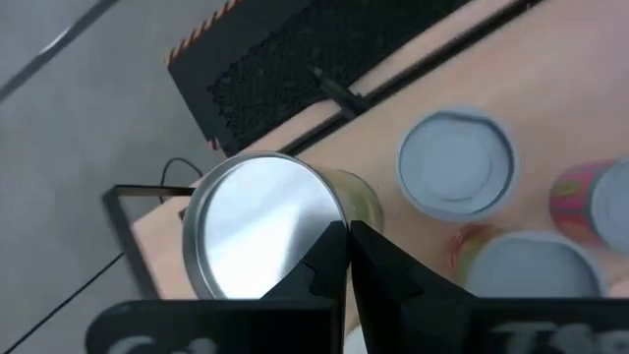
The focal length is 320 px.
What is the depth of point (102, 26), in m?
1.48
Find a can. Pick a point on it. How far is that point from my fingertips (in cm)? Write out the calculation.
Where the fingertips would meet: at (347, 236), depth ≈ 11.0 cm
Can: at (457, 168), depth ≈ 17.1 cm
Ahead = object depth − fingertip depth = 17.1 − 11.0 = 6.1 cm
Right of the fingertips ≈ 6.5 cm
Down from the fingertips ≈ -2.6 cm
Total distance = √(ahead² + right² + down²) = √(6.1² + 6.5² + (-2.6)²) = 9.3 cm
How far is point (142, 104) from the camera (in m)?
1.40
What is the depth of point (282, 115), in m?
0.62
